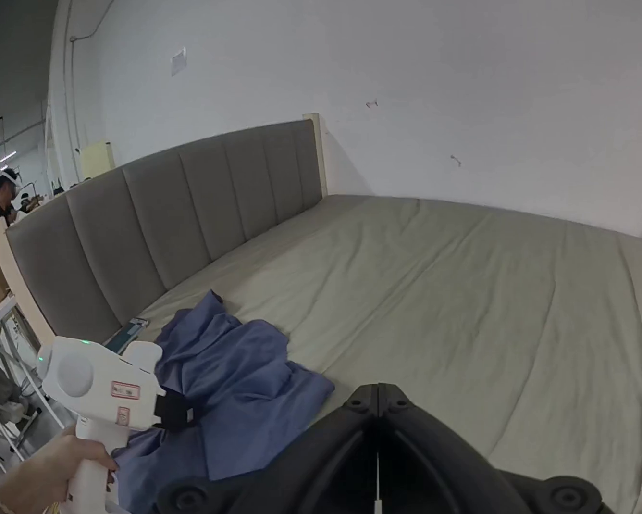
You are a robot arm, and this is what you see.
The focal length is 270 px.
The actual distance between pixel x=395, y=120 and pixel x=455, y=197 is close to 0.378 m.
Seen from the camera, pixel x=391, y=317 lies at a depth of 0.453 m.
Checking pixel x=524, y=156 against pixel x=455, y=197, the farther from the camera turns out to be pixel x=455, y=197.
Between pixel x=191, y=78 and pixel x=395, y=120, the nearer to the camera turns out to be pixel x=395, y=120.
Between pixel x=162, y=308 and pixel x=301, y=38, the distance is 1.172 m.
